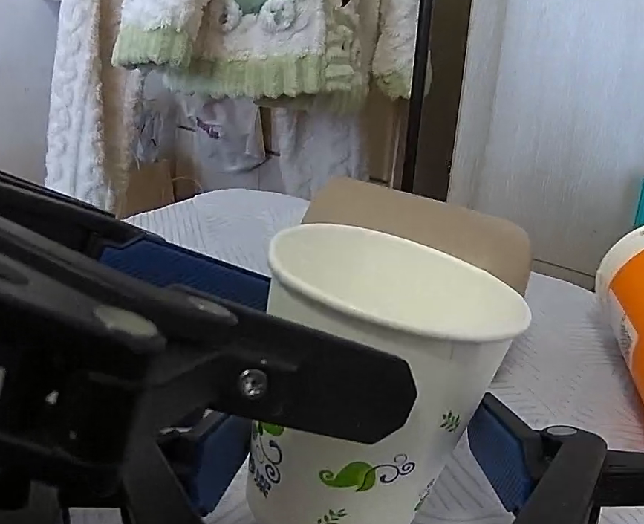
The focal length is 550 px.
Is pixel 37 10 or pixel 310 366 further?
pixel 37 10

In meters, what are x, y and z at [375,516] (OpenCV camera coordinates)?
(0.012, 0.060, 0.120)

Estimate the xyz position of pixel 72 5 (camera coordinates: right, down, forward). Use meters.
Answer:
(-0.410, -0.416, 0.764)

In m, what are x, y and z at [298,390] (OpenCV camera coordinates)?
(-0.004, 0.021, 0.088)

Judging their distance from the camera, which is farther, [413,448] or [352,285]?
[352,285]

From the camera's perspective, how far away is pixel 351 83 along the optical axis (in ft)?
2.541

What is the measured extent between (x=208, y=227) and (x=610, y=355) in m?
0.289

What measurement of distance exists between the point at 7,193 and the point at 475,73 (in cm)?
84.8

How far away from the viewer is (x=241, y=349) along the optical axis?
0.079 meters

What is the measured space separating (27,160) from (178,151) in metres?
0.417

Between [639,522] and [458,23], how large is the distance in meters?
1.052

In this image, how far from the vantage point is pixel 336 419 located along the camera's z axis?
93 mm

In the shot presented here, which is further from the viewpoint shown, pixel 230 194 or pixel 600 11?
pixel 600 11

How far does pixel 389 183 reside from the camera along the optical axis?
114.5 cm

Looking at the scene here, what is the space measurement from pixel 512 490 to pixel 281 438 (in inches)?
2.00

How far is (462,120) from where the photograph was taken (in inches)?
35.18

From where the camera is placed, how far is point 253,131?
1259mm

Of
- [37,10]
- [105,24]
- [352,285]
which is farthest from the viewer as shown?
[37,10]

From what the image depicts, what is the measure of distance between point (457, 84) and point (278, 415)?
1.064 m

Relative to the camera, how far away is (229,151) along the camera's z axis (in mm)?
1304

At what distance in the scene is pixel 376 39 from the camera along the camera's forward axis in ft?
2.893

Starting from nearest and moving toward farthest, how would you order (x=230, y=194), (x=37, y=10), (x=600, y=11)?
(x=230, y=194) → (x=600, y=11) → (x=37, y=10)

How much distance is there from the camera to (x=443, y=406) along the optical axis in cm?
10.9
